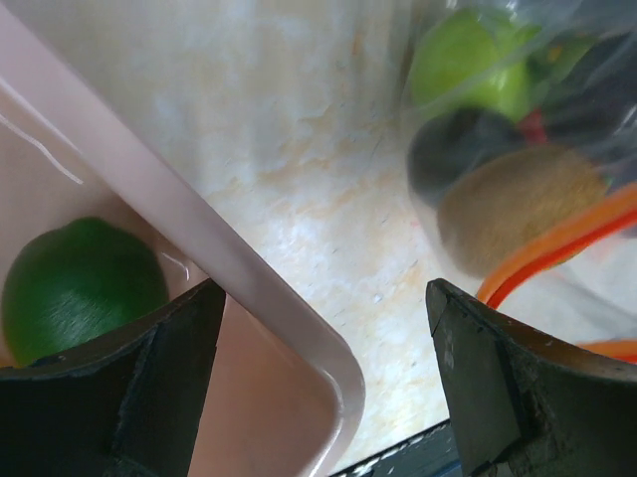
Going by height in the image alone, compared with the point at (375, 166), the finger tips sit lower.
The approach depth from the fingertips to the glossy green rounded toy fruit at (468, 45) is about 15.0 cm.
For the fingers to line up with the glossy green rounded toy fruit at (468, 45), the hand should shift 8.2 cm to the right.
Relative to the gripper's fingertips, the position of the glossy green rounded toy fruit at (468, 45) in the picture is higher.
